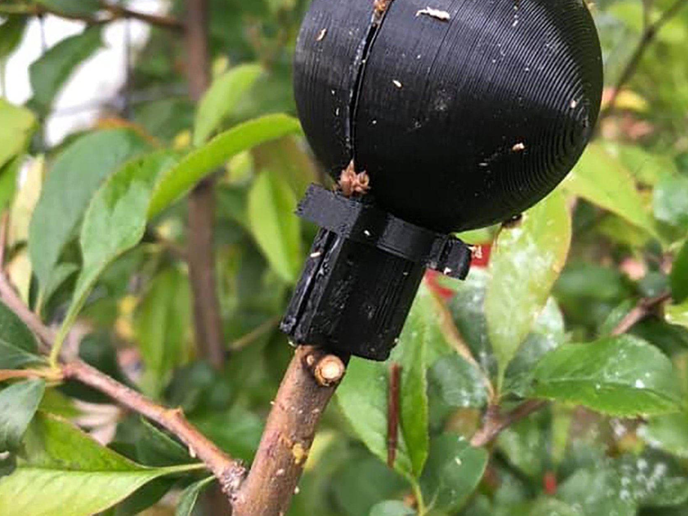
How wide is the tree branch at (165, 419), so I know how far to open the claw?
Answer:
0.4 cm
What's the span of the green leaf at (113, 224) along its longest direction?
Answer:
4.9 cm
quick check: the black spherical object at (449, 72) or the tree branch at (165, 419) closer to cam?
Answer:
The black spherical object
What's the depth to the green leaf at (113, 224)?
Answer:
29.3 cm
